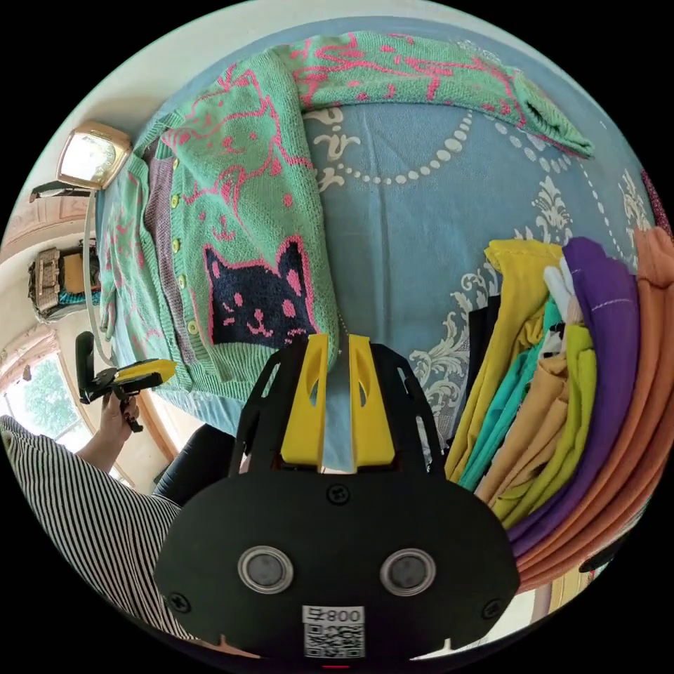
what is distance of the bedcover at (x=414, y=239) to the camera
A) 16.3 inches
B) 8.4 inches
B
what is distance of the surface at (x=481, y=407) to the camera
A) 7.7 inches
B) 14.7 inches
A
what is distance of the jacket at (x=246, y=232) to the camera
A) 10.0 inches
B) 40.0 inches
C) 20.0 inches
A
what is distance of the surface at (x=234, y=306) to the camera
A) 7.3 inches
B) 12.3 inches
B
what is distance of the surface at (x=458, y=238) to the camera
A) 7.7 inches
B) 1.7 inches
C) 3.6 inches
A
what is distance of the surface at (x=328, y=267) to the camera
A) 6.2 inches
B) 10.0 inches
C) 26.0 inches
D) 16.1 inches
B
